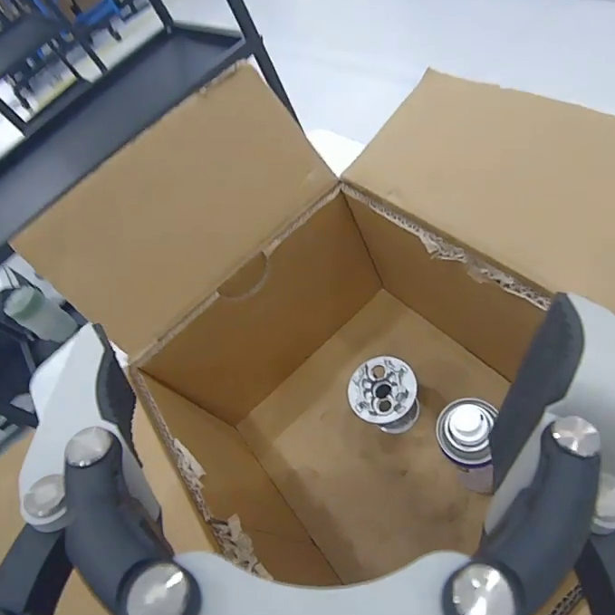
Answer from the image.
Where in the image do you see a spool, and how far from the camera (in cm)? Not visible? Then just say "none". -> (379,390), 37.3 cm
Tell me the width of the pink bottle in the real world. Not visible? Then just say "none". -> none
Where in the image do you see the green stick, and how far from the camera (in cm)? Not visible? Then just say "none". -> none
